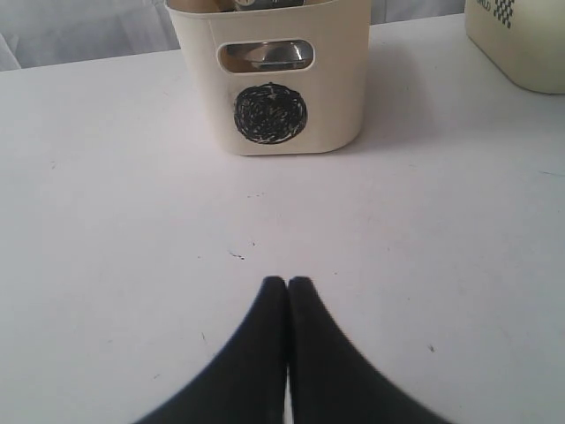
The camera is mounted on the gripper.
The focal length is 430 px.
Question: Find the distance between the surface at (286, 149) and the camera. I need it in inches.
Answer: From where the picture was taken, the surface at (286, 149) is about 16.6 in away.

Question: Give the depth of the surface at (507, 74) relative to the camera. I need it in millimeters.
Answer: The surface at (507, 74) has a depth from the camera of 499 mm.

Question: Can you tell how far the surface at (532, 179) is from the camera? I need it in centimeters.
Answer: From the lens, the surface at (532, 179) is about 36.4 cm away.

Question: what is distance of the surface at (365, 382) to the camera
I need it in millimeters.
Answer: The z-distance from the camera to the surface at (365, 382) is 70 mm.

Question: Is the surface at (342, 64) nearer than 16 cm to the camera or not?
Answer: no

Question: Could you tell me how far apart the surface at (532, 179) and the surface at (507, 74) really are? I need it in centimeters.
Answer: Measured in 3D, the distance from the surface at (532, 179) to the surface at (507, 74) is 18.9 cm.

